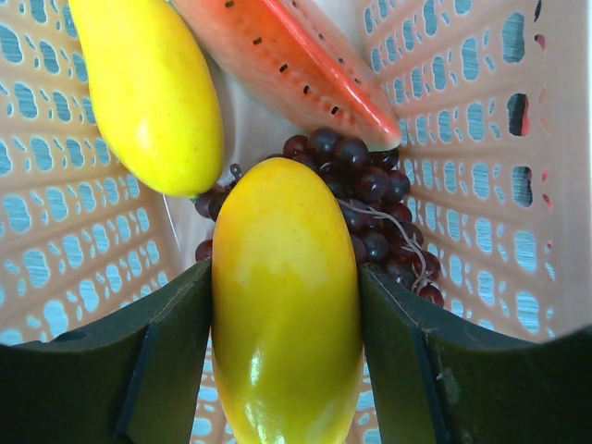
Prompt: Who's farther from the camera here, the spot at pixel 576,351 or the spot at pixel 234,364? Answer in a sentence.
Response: Of the two, the spot at pixel 576,351 and the spot at pixel 234,364, the farther is the spot at pixel 234,364.

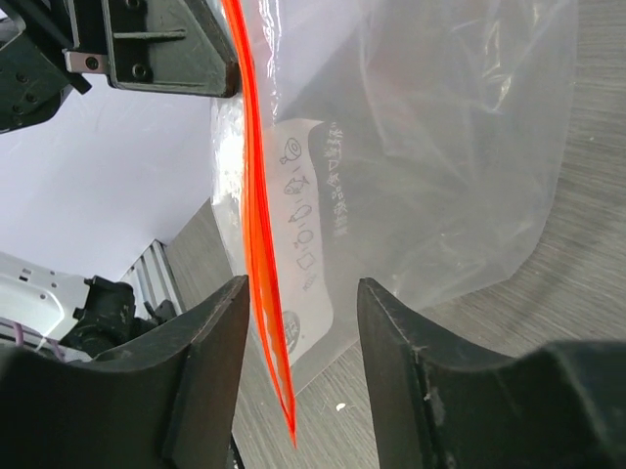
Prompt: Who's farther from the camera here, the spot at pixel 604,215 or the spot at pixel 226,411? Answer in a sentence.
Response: Of the two, the spot at pixel 604,215 and the spot at pixel 226,411, the farther is the spot at pixel 604,215.

